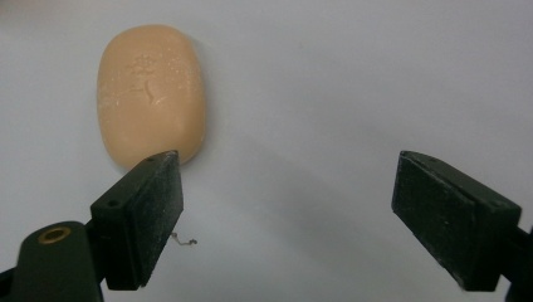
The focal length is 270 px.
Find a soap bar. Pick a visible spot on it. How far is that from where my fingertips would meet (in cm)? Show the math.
Where the fingertips would meet: pixel (287, 171), depth ≈ 11.2 cm
Soap bar: pixel (150, 102), depth ≈ 13.7 cm
Forward = object depth − fingertip depth = 13.7 − 11.2 = 2.5 cm
Right of the fingertips ≈ -6.7 cm
Down from the fingertips ≈ -3.3 cm
Distance = √(forward² + right² + down²) = √(2.5² + (-6.7)² + (-3.3)²) = 7.9 cm
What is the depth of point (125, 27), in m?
0.19
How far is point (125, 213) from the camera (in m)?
0.06
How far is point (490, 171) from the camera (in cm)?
14.8
